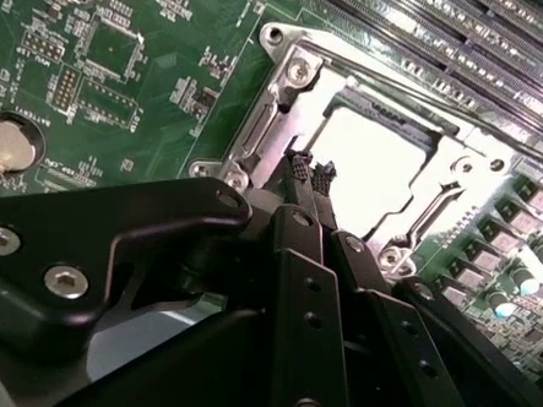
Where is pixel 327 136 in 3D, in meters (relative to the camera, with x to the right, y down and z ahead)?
(0.019, -0.023, 0.167)

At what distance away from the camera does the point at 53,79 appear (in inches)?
6.51

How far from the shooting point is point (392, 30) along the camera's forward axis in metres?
0.154

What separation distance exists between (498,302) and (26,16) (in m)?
0.209

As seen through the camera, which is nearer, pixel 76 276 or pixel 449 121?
pixel 76 276

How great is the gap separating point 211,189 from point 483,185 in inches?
4.57

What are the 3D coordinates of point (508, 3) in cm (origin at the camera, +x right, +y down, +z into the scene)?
(7.3, -6.1, 15.0)

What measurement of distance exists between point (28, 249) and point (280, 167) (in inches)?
4.16

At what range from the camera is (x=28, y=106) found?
170 mm

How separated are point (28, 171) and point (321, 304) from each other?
0.141m

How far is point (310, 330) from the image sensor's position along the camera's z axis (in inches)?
3.21

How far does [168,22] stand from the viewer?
156mm

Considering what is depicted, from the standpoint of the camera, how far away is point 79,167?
182mm

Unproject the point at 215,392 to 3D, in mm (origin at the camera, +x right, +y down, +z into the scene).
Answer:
(-8, 28, 71)

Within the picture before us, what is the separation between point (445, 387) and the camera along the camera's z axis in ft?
0.269

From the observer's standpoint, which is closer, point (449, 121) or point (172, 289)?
point (172, 289)

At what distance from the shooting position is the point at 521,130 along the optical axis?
17.4 centimetres

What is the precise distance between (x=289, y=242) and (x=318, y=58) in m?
0.072

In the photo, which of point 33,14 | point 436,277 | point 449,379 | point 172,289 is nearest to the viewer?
point 449,379

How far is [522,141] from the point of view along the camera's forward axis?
0.177 m

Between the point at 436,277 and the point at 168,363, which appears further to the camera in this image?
the point at 436,277

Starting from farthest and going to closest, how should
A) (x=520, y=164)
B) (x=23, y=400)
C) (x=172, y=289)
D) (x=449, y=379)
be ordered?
1. (x=520, y=164)
2. (x=172, y=289)
3. (x=449, y=379)
4. (x=23, y=400)
